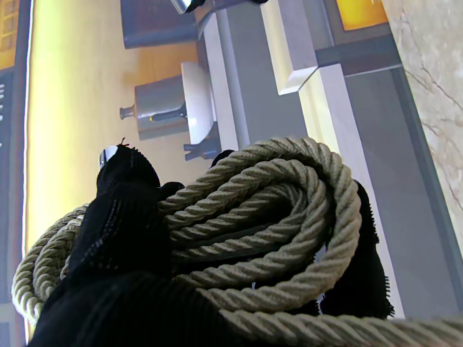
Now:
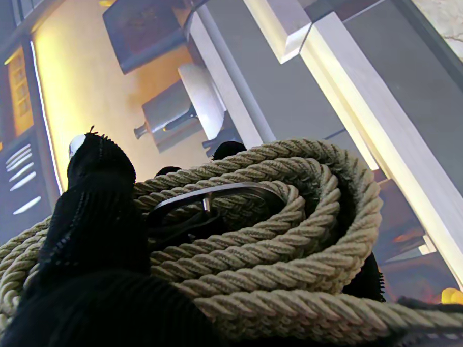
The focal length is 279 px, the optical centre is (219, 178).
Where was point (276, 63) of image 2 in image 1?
[274, 92]
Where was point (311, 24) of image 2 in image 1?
[316, 68]
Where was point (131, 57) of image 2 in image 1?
[137, 34]
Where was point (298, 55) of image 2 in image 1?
[297, 92]
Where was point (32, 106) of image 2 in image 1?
[17, 45]
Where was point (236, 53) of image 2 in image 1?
[241, 69]
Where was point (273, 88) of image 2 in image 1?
[265, 115]
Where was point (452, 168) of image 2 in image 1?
[392, 238]
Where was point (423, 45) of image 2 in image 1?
[404, 122]
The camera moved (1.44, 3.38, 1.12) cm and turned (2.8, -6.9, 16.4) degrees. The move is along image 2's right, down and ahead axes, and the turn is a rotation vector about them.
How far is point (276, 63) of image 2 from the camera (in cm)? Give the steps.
Match in image 1: (274, 92)
Lens distortion: small
Without the rotation = (274, 92) rotated by (-2.8, 6.9, -16.4) degrees = (283, 88)
Disparity in y = 88 - 63 = 25 px
Pixels from centre = 88 - 178 = -90 px
Depth = (focal length · move down - pixels from centre · move ahead) / disparity = (279 · 3.38 - (-90) · 1.12) / 25 = (943.02 - (-100.8)) / 25 = 1043.82 / 25 = 41.8 cm
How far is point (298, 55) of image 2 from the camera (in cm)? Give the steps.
Match in image 1: (297, 92)
Lens distortion: small
Without the rotation = (297, 92) rotated by (-2.8, 6.9, -16.4) degrees = (306, 80)
Disparity in y = 80 - 55 = 25 px
Pixels from centre = 80 - 178 = -98 px
Depth = (focal length · move down - pixels from centre · move ahead) / disparity = (279 · 3.38 - (-98) · 1.12) / 25 = (943.02 - (-109.76)) / 25 = 1052.78 / 25 = 42.1 cm
